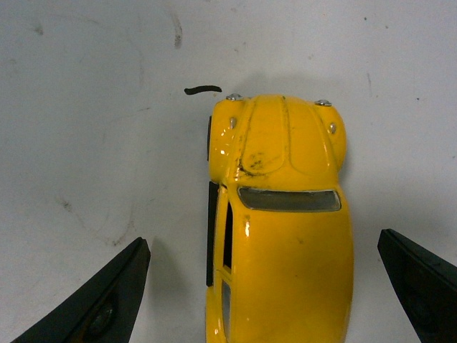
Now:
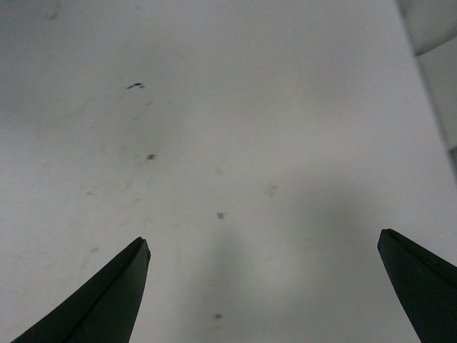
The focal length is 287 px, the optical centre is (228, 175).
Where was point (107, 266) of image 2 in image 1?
on the gripper
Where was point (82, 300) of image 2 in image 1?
on the gripper
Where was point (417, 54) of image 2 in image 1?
out of view
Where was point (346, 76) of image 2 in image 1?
out of view
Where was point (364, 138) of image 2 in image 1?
out of view
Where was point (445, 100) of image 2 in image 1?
out of view
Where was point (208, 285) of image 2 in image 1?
out of view
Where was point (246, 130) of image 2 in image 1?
out of view
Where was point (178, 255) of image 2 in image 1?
out of view
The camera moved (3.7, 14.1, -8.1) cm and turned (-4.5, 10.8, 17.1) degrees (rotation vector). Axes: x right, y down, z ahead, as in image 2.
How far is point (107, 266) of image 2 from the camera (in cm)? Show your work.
Same point in image 1: it moves with the camera, so can't triangulate
Depth by eye ≈ 8.3 cm
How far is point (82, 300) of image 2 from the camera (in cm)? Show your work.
Same point in image 1: it moves with the camera, so can't triangulate
Depth by eye ≈ 7.0 cm
